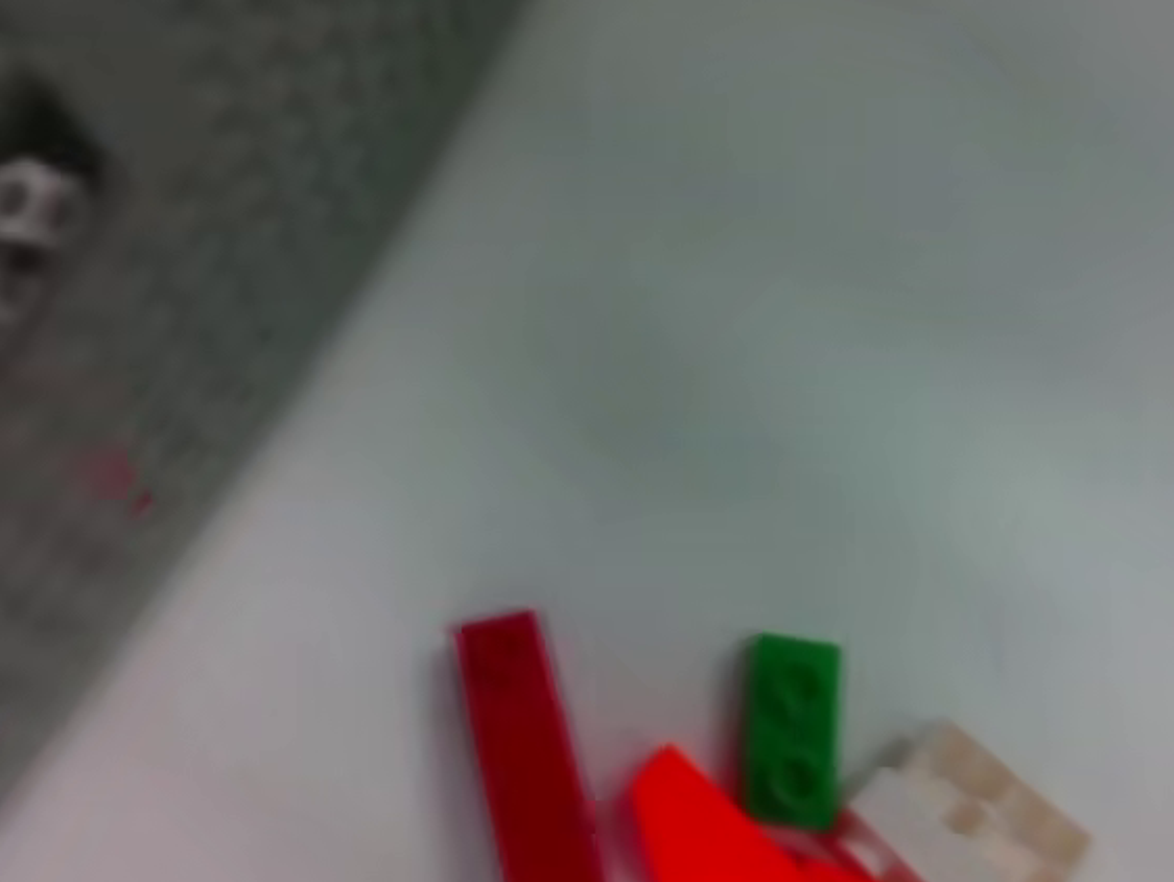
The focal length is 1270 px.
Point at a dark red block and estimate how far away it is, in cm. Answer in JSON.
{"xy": [525, 791], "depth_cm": 20.1}
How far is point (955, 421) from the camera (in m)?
0.238
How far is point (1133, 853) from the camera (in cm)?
22.1
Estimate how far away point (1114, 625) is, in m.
0.231
